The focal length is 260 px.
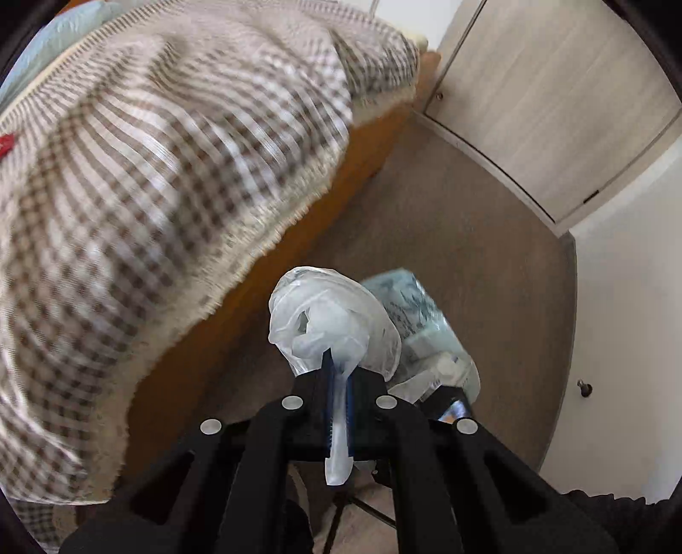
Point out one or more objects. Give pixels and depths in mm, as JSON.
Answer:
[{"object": "crumpled white plastic bag", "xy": [333, 324], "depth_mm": 120}, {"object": "brown-and-white checked bedspread", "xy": [171, 171], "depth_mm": 109}, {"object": "patterned bag-lined bin", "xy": [426, 324], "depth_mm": 383}]

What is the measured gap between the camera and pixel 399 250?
669mm

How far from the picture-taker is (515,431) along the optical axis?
0.55 m

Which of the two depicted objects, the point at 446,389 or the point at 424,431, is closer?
the point at 424,431

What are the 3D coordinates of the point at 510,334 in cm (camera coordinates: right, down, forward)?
(51.9, 14.4, 65.7)

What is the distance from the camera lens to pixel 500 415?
564mm

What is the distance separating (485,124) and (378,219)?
67.1cm

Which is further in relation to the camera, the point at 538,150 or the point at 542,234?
the point at 542,234

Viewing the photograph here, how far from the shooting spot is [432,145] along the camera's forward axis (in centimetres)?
88.7

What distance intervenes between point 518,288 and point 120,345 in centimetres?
95.2

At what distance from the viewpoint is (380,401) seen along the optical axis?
0.259 feet

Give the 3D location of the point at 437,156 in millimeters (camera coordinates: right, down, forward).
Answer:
(382, -496, 866)

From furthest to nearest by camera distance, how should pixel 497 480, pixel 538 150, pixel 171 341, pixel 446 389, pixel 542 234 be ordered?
1. pixel 542 234
2. pixel 538 150
3. pixel 446 389
4. pixel 171 341
5. pixel 497 480

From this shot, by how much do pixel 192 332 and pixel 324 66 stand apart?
0.845 ft

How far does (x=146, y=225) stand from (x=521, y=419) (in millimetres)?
905

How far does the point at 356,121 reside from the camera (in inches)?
9.47

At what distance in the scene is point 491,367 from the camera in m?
0.61

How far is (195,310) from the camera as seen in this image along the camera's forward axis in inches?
6.24
